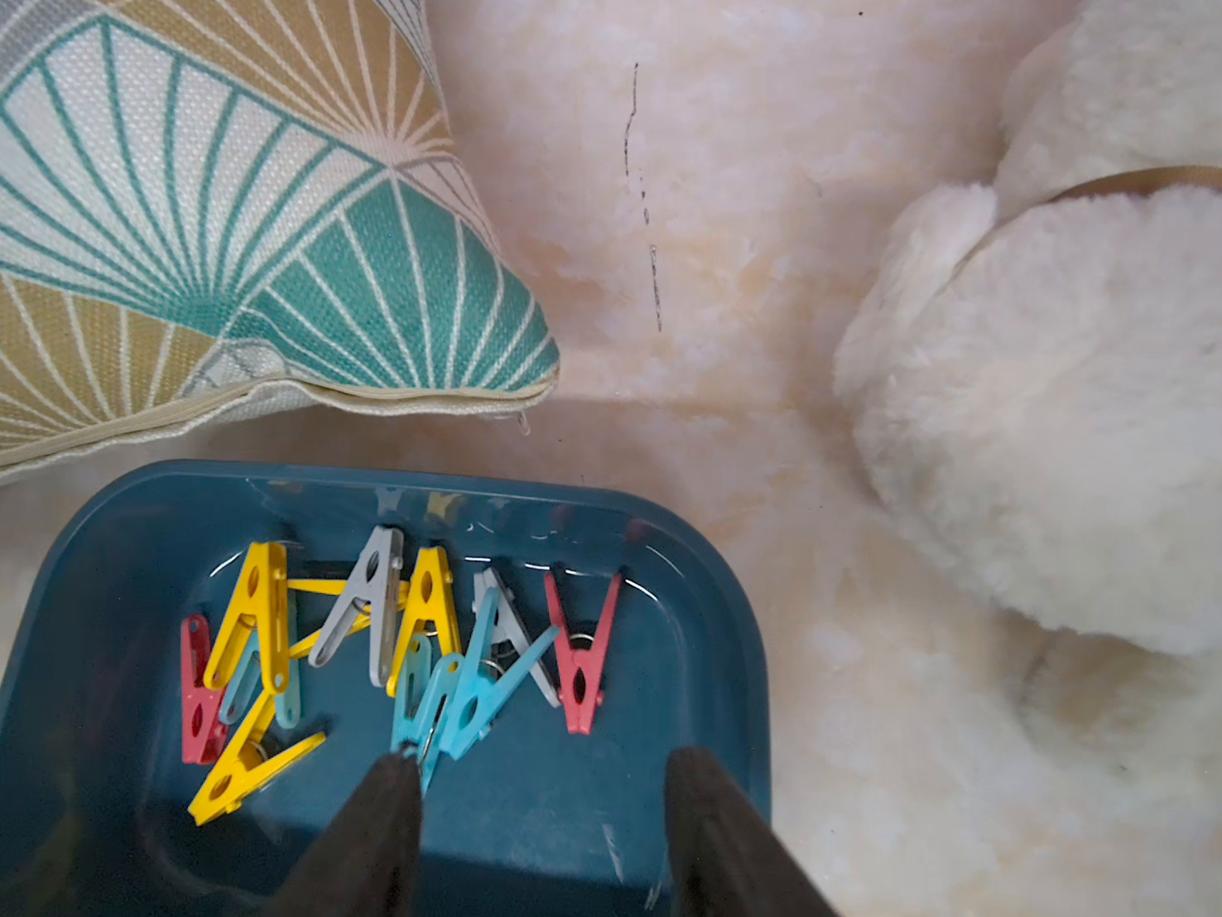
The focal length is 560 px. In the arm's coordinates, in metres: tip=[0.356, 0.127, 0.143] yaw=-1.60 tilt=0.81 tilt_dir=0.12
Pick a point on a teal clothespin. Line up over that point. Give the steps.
Teal clothespin: at (478, 699)
Where the gripper would land: (590, 735)
Gap right in the image ≈ -0.039 m
Gap up in the image ≈ 0.012 m
Image right, in the arm's axes = (cos(yaw), sin(yaw)) = (cos(-1.60), sin(-1.60)) = (-0.029, -1.000)
Image up, in the arm's axes = (-sin(yaw), cos(yaw)) = (1.000, -0.029)
Move = gap right * image right + gap up * image up = -0.039 * (-0.029, -1.000) + 0.012 * (1.000, -0.029) = (0.013, 0.039) m
New position = tip + move = (0.356, 0.127) + (0.013, 0.039) = (0.369, 0.166) m
Distance to move = sqrt(0.013^2 + 0.039^2) = 0.041 m
Lined up before the move (within 0.02 m)? 0.041 >= 0.02, so no
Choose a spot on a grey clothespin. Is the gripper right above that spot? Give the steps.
Grey clothespin: at (506, 629)
Where the gripper would land: (590, 735)
Gap right in the image ≈ -0.031 m
Gap up in the image ≈ 0.036 m
Image right, in the arm's axes = (cos(yaw), sin(yaw)) = (cos(-1.60), sin(-1.60)) = (-0.029, -1.000)
Image up, in the arm's axes = (-sin(yaw), cos(yaw)) = (1.000, -0.029)
Move = gap right * image right + gap up * image up = -0.031 * (-0.029, -1.000) + 0.036 * (1.000, -0.029) = (0.037, 0.030) m
New position = tip + move = (0.356, 0.127) + (0.037, 0.030) = (0.393, 0.157) m
Distance to move = sqrt(0.037^2 + 0.030^2) = 0.048 m
Lined up (within 0.02 m)? 0.048 >= 0.02, so no
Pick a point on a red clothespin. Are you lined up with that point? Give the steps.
Red clothespin: at (577, 661)
Where the gripper would land: (590, 735)
Gap right in the image ≈ -0.003 m
Gap up in the image ≈ 0.026 m
Image right, in the arm's axes = (cos(yaw), sin(yaw)) = (cos(-1.60), sin(-1.60)) = (-0.029, -1.000)
Image up, in the arm's axes = (-sin(yaw), cos(yaw)) = (1.000, -0.029)
Move = gap right * image right + gap up * image up = -0.003 * (-0.029, -1.000) + 0.026 * (1.000, -0.029) = (0.026, 0.002) m
New position = tip + move = (0.356, 0.127) + (0.026, 0.002) = (0.382, 0.129) m
Distance to move = sqrt(0.026^2 + 0.002^2) = 0.026 m
Lined up (within 0.02 m)? 0.026 >= 0.02, so no
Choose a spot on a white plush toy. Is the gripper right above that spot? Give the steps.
White plush toy: at (1080, 364)
Where the gripper would land: (590, 735)
Gap right in the image ≈ 0.124 m
Gap up in the image ≈ 0.085 m
Image right, in the arm's axes = (cos(yaw), sin(yaw)) = (cos(-1.60), sin(-1.60)) = (-0.029, -1.000)
Image up, in the arm's axes = (-sin(yaw), cos(yaw)) = (1.000, -0.029)
Move = gap right * image right + gap up * image up = 0.124 * (-0.029, -1.000) + 0.085 * (1.000, -0.029) = (0.081, -0.126) m
New position = tip + move = (0.356, 0.127) + (0.081, -0.126) = (0.437, 0.001) m
Distance to move = sqrt(0.081^2 + (-0.126)^2) = 0.150 m
Lined up (within 0.02 m)? 0.150 >= 0.02, so no
